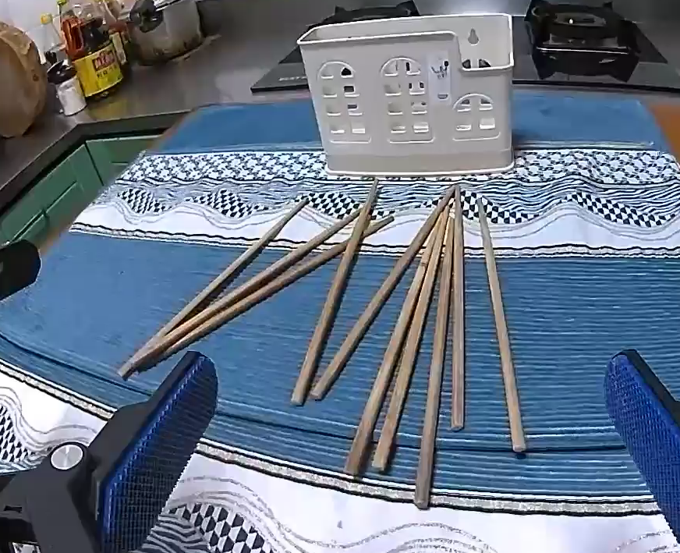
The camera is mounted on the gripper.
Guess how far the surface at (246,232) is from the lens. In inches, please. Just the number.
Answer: 17.5
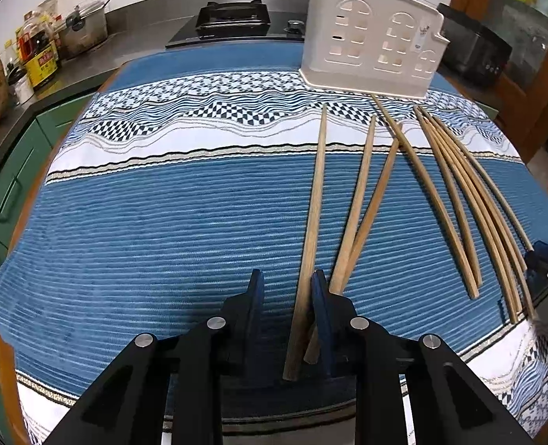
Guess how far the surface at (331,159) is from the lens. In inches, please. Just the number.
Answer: 7.4
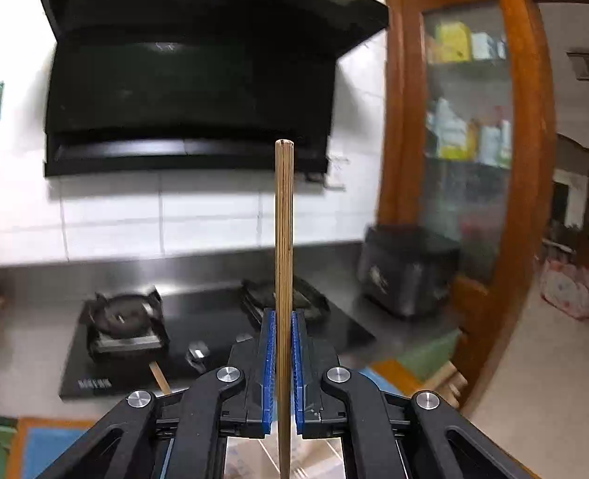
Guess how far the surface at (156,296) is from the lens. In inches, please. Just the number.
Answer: 27.6
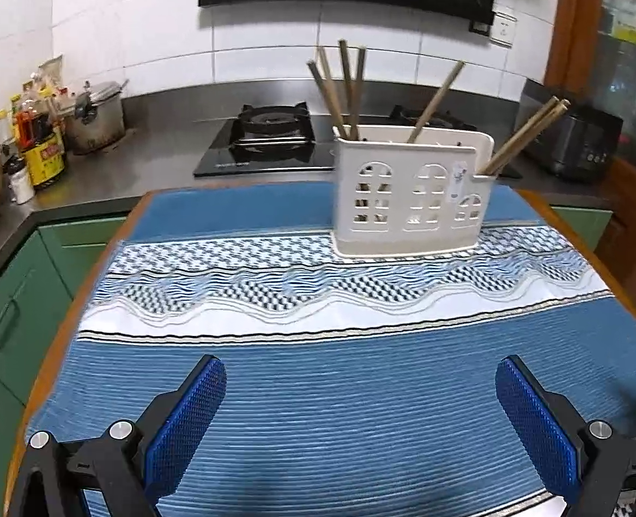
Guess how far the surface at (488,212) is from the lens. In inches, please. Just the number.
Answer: 19.6
